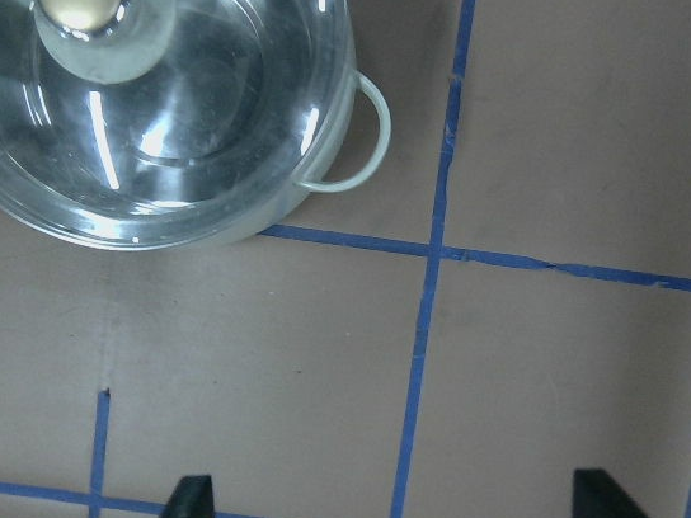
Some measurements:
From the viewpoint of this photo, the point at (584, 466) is 0.467 m away.
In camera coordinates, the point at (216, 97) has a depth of 0.412 m.
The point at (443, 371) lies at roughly 0.464 m from the camera.
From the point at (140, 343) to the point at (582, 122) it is 0.385 m.
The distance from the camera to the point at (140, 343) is 0.467 m.
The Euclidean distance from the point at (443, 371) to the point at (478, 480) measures 0.094 m.
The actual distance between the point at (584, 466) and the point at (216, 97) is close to 0.402 m.
